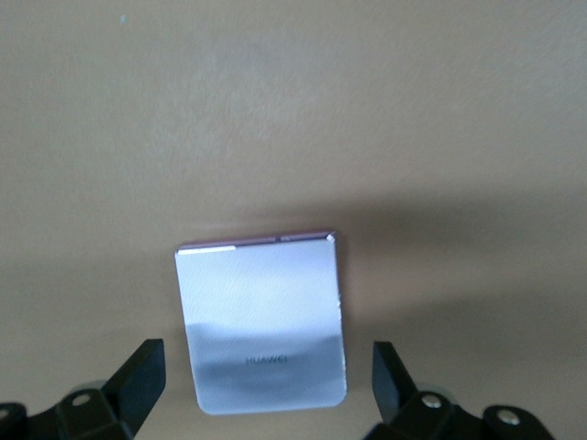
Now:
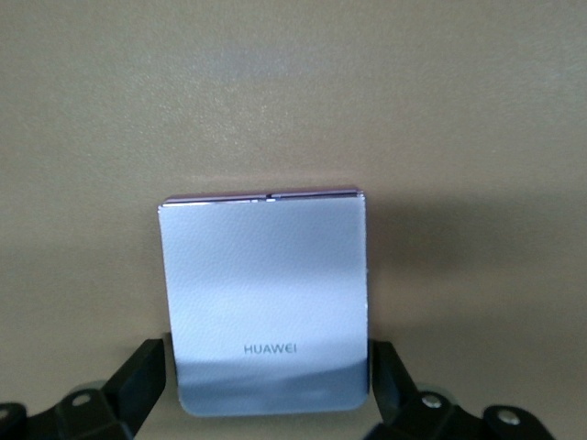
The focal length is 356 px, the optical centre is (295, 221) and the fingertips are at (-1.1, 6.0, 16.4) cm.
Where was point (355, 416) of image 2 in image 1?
[341, 411]
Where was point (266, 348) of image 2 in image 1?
[263, 359]
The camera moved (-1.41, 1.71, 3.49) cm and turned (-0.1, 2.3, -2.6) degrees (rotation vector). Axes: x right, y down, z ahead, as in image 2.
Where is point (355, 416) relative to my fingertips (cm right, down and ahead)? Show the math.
In image 1: (341, 411)
Lens distortion: small
Corrected for the turn = (341, 411) rotated by (0.1, -2.3, 2.6) degrees = (318, 411)
Parallax in x = 318 - 355 = -37 px
Pixels from centre = 318 - 295 = 23 px
Depth = (focal length * move right - pixels from centre * move ahead) / parallax = (356 * (-1.41) - 23 * 3.49) / (-37) = (-501.96 - 80.27) / (-37) = -582.23 / (-37) = 15.7 cm
Right of the camera = (x - centre x) * depth / focal length = (355 - 295) * 15.7 / 356 = 2.6 cm
Down from the camera = (y - centre y) * depth / focal length = (416 - 221) * 15.7 / 356 = 8.6 cm
From the fingertips = (right, down, depth) - fingertips = (2.6, 8.6, 15.7) - (-1.1, 6.0, 16.4) = (3.7, 2.6, -0.7) cm
Between the fingers? no
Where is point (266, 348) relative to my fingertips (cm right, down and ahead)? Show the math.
In image 1: (263, 359)
Lens distortion: small
Corrected for the turn = (263, 359) rotated by (0.1, -2.3, 2.6) degrees = (242, 357)
Parallax in x = 242 - 266 = -24 px
Pixels from centre = 242 - 295 = -53 px
Depth = (focal length * move right - pixels from centre * move ahead) / parallax = (356 * (-1.41) - (-53) * 3.49) / (-24) = (-501.96 - (-184.97)) / (-24) = -316.99 / (-24) = 13.2 cm
Right of the camera = (x - centre x) * depth / focal length = (266 - 295) * 13.2 / 356 = -1.1 cm
Down from the camera = (y - centre y) * depth / focal length = (348 - 221) * 13.2 / 356 = 4.7 cm
From the fingertips = (right, down, depth) - fingertips = (-1.1, 4.7, 13.2) - (-1.1, 6.0, 16.4) = (0.0, -1.3, -3.2) cm
Between the fingers? maybe
